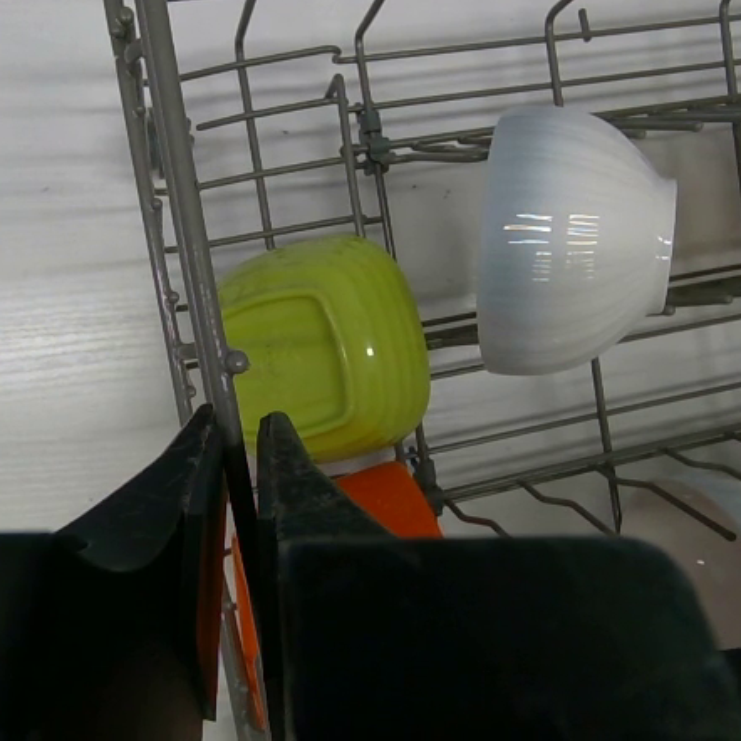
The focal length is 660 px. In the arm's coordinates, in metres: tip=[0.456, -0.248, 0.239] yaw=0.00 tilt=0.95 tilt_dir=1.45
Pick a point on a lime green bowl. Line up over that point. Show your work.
Lime green bowl: at (321, 312)
Going straight down, the gripper lands at: (202, 397)
Offset right in the picture ≈ 0.042 m
Offset up in the picture ≈ 0.036 m
Picture right, in the arm's axes = (cos(yaw), sin(yaw)) = (cos(0.00), sin(0.00)) = (1.000, 0.000)
Picture up, in the arm's axes = (-sin(yaw), cos(yaw)) = (0.000, 1.000)
Move = offset right × picture right + offset up × picture up = 0.042 × (1.000, 0.000) + 0.036 × (0.000, 1.000) = (0.042, 0.036) m
New position = tip + move = (0.456, -0.248) + (0.042, 0.036) = (0.498, -0.212) m
Length of the move = √(0.042² + 0.036²) = 0.055 m
Already lined up (within 0.02 m)? 0.055 ≥ 0.02, so no
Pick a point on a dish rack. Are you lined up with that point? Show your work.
Dish rack: at (186, 188)
Going straight down, the gripper lands at: (202, 397)
Offset right in the picture ≈ -0.014 m
Offset up in the picture ≈ 0.047 m
Picture right, in the arm's axes = (cos(yaw), sin(yaw)) = (cos(0.00), sin(0.00)) = (1.000, 0.000)
Picture up, in the arm's axes = (-sin(yaw), cos(yaw)) = (0.000, 1.000)
Move = offset right × picture right + offset up × picture up = -0.014 × (1.000, 0.000) + 0.047 × (0.000, 1.000) = (-0.014, 0.047) m
New position = tip + move = (0.456, -0.248) + (-0.014, 0.047) = (0.442, -0.201) m
Length of the move = √((-0.014)² + 0.047²) = 0.049 m
Lined up (within 0.02 m)? 0.049 ≥ 0.02, so no
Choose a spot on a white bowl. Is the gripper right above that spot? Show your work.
White bowl: at (580, 213)
Going straight down, the gripper lands at: (202, 397)
Offset right in the picture ≈ 0.131 m
Offset up in the picture ≈ 0.069 m
Picture right, in the arm's axes = (cos(yaw), sin(yaw)) = (cos(0.00), sin(0.00)) = (1.000, 0.000)
Picture up, in the arm's axes = (-sin(yaw), cos(yaw)) = (0.000, 1.000)
Move = offset right × picture right + offset up × picture up = 0.131 × (1.000, 0.000) + 0.069 × (0.000, 1.000) = (0.131, 0.069) m
New position = tip + move = (0.456, -0.248) + (0.131, 0.069) = (0.587, -0.179) m
Length of the move = √(0.131² + 0.069²) = 0.148 m
Lined up (within 0.02 m)? 0.148 ≥ 0.02, so no
